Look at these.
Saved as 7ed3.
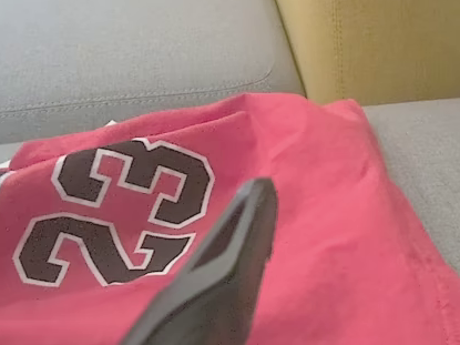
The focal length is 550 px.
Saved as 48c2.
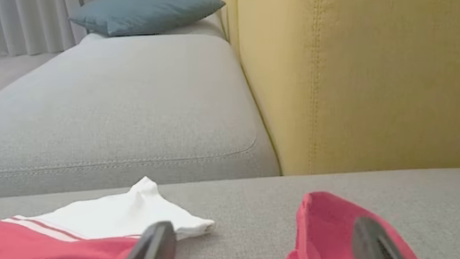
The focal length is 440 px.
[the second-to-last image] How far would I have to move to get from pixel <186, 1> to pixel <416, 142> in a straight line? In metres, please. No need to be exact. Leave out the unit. 0.57
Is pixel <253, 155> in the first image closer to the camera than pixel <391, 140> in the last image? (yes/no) Yes.
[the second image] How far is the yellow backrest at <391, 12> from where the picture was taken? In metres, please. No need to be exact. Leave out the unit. 0.50
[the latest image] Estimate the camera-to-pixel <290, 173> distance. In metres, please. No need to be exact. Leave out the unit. 0.63
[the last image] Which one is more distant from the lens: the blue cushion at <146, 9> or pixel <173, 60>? blue cushion at <146, 9>
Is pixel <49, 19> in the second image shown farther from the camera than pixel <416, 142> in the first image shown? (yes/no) Yes.
